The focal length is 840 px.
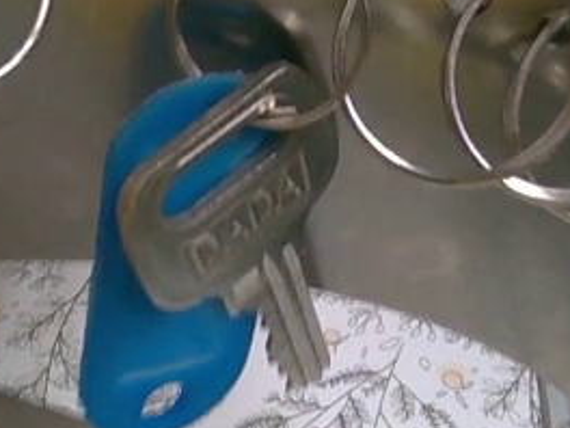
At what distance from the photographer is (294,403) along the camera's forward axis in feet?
1.117

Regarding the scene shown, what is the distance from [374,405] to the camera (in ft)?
1.126

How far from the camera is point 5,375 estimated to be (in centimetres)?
33.7

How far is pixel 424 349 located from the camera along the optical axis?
0.367m

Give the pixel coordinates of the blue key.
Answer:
[180,290]

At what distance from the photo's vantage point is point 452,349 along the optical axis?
0.368m

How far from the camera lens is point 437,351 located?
0.367 m
